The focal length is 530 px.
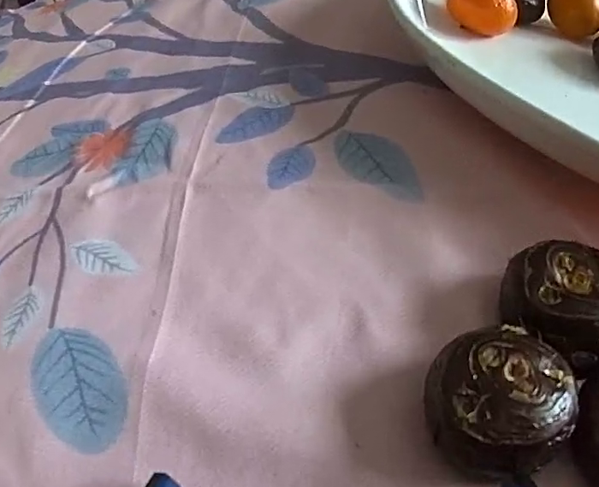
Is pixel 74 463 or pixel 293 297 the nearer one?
pixel 74 463

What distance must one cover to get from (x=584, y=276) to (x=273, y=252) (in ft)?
0.31

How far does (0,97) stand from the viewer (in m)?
0.25

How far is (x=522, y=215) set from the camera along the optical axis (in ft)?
0.58

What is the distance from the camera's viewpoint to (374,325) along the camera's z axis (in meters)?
0.15

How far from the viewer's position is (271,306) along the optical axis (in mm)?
151

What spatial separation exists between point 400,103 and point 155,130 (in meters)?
0.10

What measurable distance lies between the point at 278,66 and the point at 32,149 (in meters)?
0.12

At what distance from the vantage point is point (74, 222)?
0.18 metres

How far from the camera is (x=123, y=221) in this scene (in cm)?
17.6

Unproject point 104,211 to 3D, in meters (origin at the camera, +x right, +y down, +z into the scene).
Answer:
(-0.069, -0.013, 0.180)

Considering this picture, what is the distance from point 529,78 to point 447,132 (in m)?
0.07

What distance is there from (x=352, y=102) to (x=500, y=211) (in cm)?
8.1

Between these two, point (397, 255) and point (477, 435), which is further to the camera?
point (397, 255)

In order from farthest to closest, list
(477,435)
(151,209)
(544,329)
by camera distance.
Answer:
(151,209), (544,329), (477,435)

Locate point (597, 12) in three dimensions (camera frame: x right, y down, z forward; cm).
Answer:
(16.7, -14.4, 25.2)

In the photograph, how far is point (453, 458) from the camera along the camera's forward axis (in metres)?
0.11

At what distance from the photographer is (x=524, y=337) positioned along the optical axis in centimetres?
12.2

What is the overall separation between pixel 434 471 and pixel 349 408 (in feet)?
0.09

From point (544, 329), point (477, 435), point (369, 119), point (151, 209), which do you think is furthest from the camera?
point (369, 119)

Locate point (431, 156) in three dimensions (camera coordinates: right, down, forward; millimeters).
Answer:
(50, -35, 197)

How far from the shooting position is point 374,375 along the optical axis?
0.14 m
